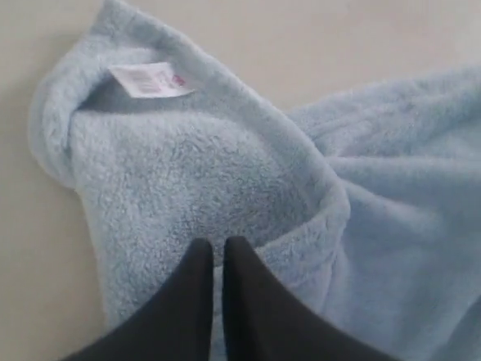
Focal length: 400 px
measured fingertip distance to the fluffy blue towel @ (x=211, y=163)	95 millimetres
